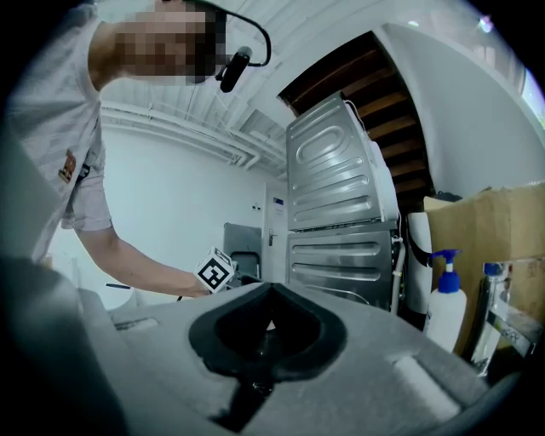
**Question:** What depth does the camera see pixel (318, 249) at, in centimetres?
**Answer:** 56.6 cm.

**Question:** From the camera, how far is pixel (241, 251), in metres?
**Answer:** 1.842 m.

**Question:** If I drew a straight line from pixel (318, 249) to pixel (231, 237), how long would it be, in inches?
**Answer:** 58.5 in.

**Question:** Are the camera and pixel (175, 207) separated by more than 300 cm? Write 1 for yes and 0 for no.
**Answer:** 0

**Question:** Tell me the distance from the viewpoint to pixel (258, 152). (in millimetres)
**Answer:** 1986 mm.

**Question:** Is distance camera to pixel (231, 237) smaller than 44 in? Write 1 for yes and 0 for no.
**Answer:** 0

